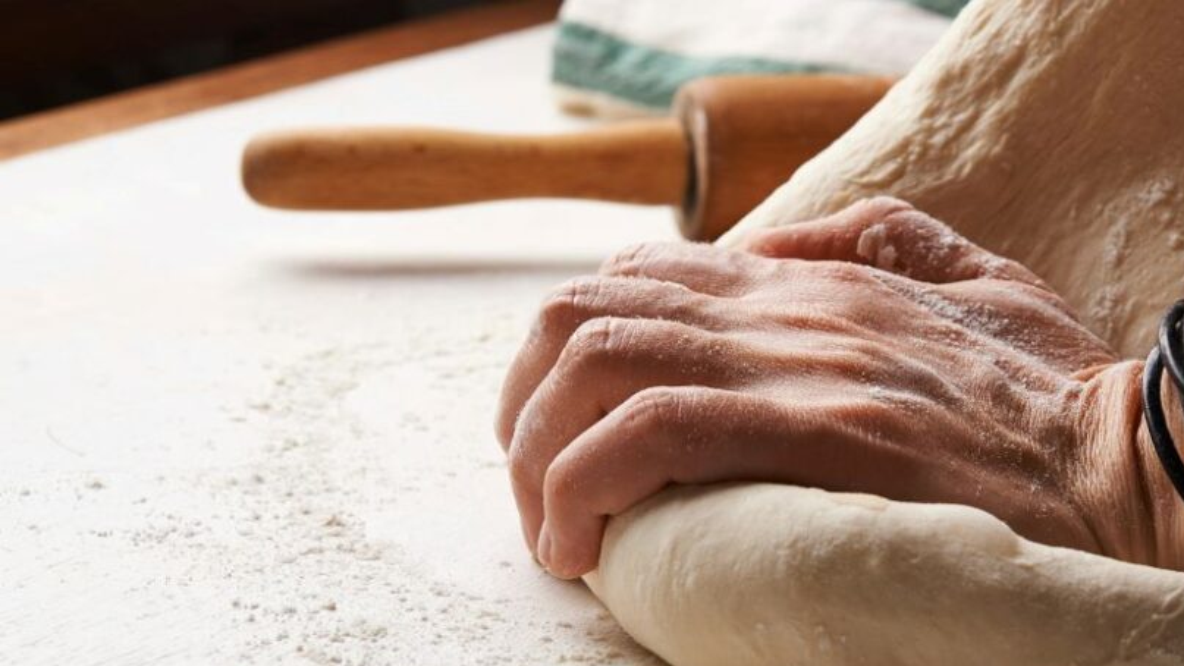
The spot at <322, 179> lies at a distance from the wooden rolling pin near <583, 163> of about 8.4 centimeters.
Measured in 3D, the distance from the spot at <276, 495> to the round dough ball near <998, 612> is 20.1 centimeters.
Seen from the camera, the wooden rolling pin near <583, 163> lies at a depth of 85.0 centimeters.
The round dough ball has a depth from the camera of 49.8 centimeters.
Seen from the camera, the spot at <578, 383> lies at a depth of 53.0 centimeters.
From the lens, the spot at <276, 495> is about 61.2 centimeters away.
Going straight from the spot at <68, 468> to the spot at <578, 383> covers 16.1 centimeters.
